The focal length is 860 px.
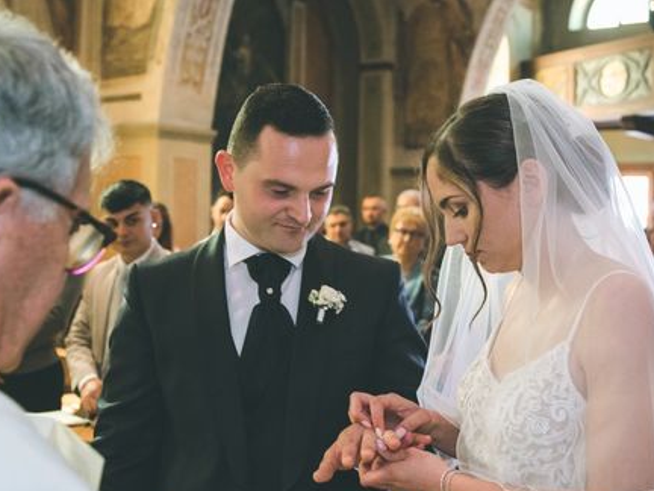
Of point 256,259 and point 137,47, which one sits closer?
point 256,259

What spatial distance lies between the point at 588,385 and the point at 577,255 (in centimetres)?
32

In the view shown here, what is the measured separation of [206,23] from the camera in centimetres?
785

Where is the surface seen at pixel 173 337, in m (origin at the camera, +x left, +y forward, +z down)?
(0.38, 2.10, 0.23)

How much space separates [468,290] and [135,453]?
1026 mm

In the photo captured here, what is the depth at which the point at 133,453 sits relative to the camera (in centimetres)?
206

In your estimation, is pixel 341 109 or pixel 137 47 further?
pixel 341 109

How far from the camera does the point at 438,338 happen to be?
97.9 inches

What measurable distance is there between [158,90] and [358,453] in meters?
6.36

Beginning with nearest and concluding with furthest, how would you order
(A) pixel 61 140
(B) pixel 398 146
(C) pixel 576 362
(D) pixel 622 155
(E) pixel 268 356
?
(A) pixel 61 140 → (C) pixel 576 362 → (E) pixel 268 356 → (B) pixel 398 146 → (D) pixel 622 155

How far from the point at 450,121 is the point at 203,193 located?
6.57m

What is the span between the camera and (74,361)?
395 cm

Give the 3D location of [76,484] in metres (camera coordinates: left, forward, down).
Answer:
(0.24, 0.80, 0.23)

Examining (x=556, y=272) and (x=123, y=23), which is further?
(x=123, y=23)

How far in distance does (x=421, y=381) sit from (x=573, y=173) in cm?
64

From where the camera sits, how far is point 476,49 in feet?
38.6

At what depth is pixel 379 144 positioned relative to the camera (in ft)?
40.9

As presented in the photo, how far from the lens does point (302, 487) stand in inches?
77.9

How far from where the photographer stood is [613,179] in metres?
2.04

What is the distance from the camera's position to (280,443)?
200 cm

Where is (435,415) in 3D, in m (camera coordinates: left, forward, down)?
(-0.26, 2.06, 0.41)

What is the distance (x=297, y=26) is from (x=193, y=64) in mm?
4566

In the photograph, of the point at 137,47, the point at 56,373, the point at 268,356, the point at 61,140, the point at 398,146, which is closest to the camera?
the point at 61,140
